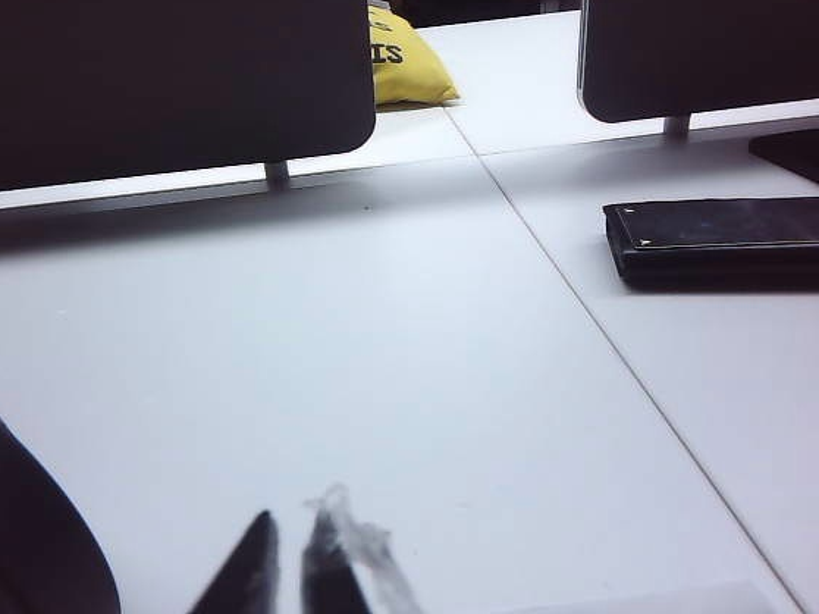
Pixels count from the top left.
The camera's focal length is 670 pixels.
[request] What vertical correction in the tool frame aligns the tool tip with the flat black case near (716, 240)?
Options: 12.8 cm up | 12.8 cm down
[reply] 12.8 cm down
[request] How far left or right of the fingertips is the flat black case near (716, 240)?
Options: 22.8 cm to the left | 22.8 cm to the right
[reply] 22.8 cm to the right
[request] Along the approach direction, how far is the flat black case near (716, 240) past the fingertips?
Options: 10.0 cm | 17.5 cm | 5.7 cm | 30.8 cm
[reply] 30.8 cm
